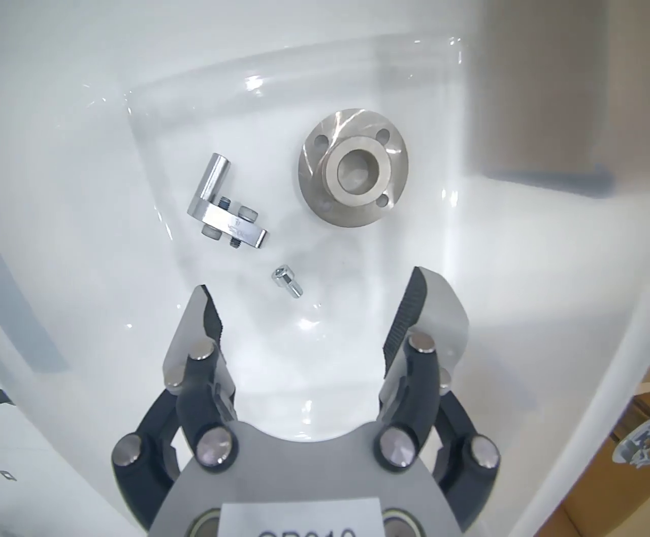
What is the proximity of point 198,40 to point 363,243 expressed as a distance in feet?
0.446

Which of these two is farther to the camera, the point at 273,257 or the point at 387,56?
the point at 273,257

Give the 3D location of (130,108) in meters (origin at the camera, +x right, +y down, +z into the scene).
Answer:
(-0.101, -0.083, 0.121)

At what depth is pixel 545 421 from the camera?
225 millimetres

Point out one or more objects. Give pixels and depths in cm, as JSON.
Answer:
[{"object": "round machined metal flange", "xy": [352, 170], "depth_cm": 13.4}, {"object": "small socket-head screw", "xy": [288, 281], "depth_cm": 16.1}, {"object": "bright L-shaped bracket", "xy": [225, 212], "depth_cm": 13.8}, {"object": "translucent white plastic bin", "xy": [508, 255], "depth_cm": 15.7}]

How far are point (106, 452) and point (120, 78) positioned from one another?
0.343 metres

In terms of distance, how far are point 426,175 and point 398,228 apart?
33mm

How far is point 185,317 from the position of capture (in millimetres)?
98

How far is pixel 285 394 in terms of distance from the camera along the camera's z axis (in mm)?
204

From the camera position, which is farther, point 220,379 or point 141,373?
point 141,373

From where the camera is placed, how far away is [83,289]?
16.3cm

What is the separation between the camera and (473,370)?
0.197 m

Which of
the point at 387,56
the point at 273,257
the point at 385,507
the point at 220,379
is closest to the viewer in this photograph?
the point at 385,507

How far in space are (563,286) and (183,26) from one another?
282 millimetres

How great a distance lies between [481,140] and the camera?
0.130 metres

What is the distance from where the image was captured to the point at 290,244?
0.152 metres

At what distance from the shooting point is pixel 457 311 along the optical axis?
0.088m

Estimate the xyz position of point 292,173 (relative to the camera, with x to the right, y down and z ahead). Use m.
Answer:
(-0.016, -0.051, 0.136)
